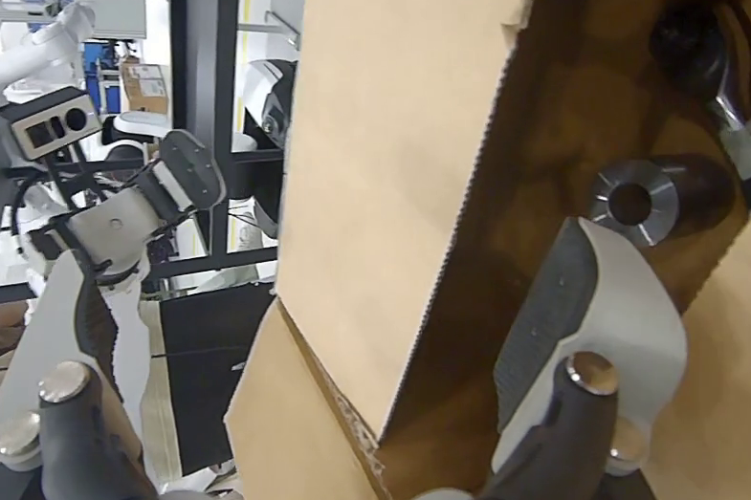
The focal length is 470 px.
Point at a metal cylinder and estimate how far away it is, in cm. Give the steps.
Location: (653, 198)
Opposite edges: (655, 156), (665, 238)
Apparent size = sqrt((665 - 655)^2 + (238 - 156)^2) = 83 px
Physical size ≈ 3.4 cm
Depth = focal length * physical size / apparent size = 470 * 3.4 / 83 = 19.3 cm
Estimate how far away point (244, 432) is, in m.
0.309
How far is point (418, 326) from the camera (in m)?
0.170
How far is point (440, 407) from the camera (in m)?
0.233
